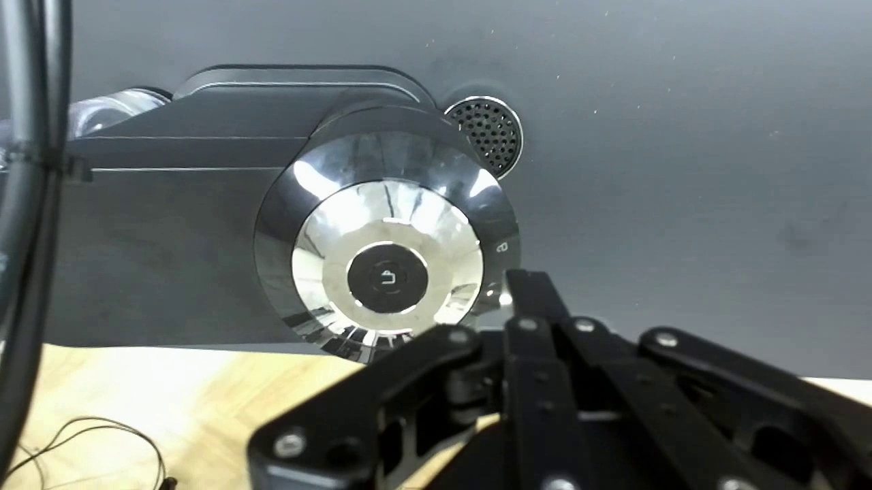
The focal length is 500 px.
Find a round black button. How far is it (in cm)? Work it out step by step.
Pixel: (385, 271)
Opposite edges: (354, 295), (421, 261)
Size in pixels = √((421 − 354)² + (295 − 261)²) = 75 px
True size ≈ 3.9 cm
Depth = focal length × true size ÷ size in pixels = 500 × 3.9 ÷ 75 = 26.0 cm
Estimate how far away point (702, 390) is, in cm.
11.2
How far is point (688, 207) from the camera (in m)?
0.584
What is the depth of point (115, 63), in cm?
48.6
